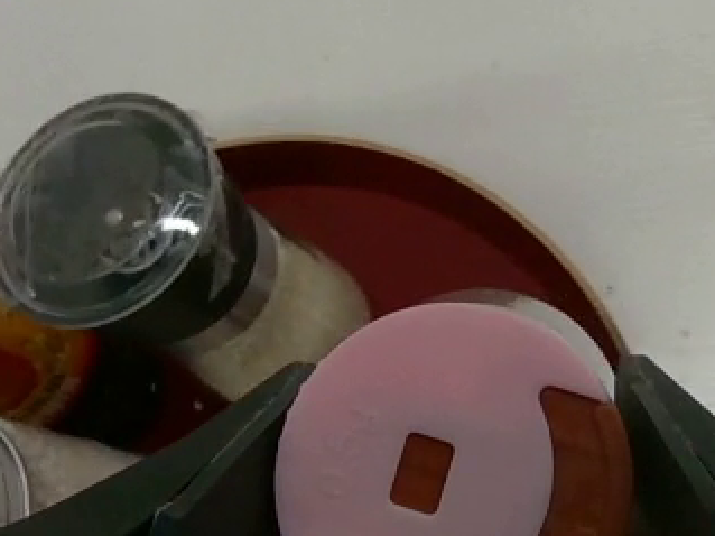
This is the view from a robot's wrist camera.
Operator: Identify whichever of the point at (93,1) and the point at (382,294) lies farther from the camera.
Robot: point at (93,1)
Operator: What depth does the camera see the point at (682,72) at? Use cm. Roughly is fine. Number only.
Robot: 34
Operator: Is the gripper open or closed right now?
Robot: It is open, with its two dark fingers spread on either side of a round lid.
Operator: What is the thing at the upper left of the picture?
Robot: It looks like a grinder or shaker jar with a clear cap over a black top and something pale inside.
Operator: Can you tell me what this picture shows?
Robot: A gripper's dark fingers are around a container with a pink lid, which sits with other jars and bottles in a round, dark red tray on a pale surface.
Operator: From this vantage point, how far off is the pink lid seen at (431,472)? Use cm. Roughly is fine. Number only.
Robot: 11
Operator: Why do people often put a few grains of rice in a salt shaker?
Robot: The rice soaks up moisture and helps keep the salt from clumping.
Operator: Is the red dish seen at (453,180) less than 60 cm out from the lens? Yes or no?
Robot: yes
